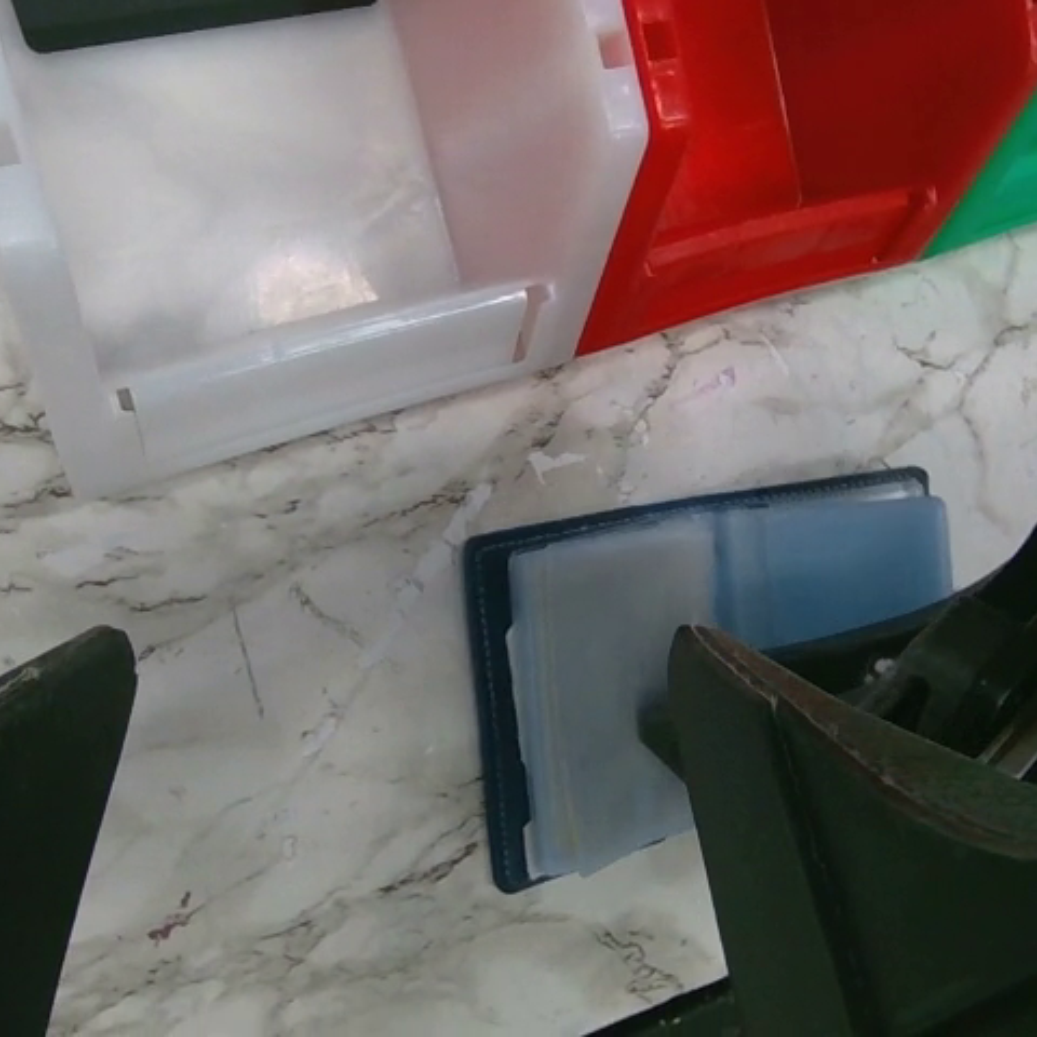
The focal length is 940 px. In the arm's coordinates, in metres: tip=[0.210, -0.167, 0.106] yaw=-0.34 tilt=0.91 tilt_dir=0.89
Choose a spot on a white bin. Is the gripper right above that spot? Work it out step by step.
White bin: pixel (303, 199)
Going straight down, the gripper lands at: (268, 592)
Error right in the picture ≈ 0.008 m
Error up in the picture ≈ 0.097 m
Picture right, in the arm's axes = (cos(yaw), sin(yaw)) = (cos(-0.34), sin(-0.34)) = (0.943, -0.333)
Picture up, in the arm's axes = (-sin(yaw), cos(yaw)) = (0.333, 0.943)
Move = error right × picture right + error up × picture up = 0.008 × (0.943, -0.333) + 0.097 × (0.333, 0.943) = (0.040, 0.089) m
Target = tip + move = (0.210, -0.167) + (0.040, 0.089) = (0.250, -0.078) m
Distance to move = √(0.040² + 0.089²) = 0.098 m
Lined up (within 0.02 m)? 0.098 ≥ 0.02, so no
